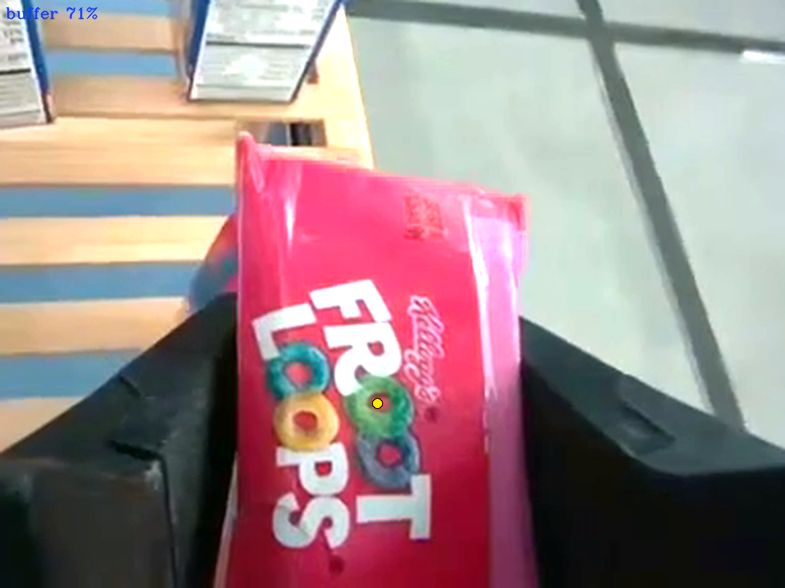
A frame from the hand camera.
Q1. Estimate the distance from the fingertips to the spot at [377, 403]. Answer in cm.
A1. 3.4 centimeters

